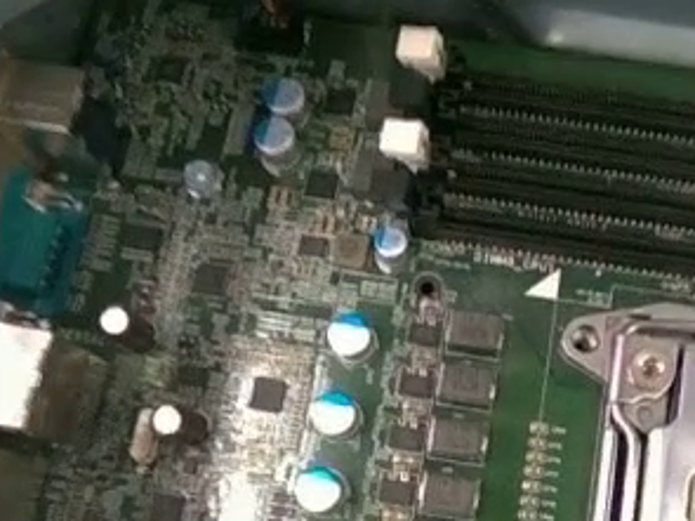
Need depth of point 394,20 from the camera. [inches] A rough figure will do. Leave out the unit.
8
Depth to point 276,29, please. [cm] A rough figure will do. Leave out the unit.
21
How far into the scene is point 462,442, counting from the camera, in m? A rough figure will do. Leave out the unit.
0.17
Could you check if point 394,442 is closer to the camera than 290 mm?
yes
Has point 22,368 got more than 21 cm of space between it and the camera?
no
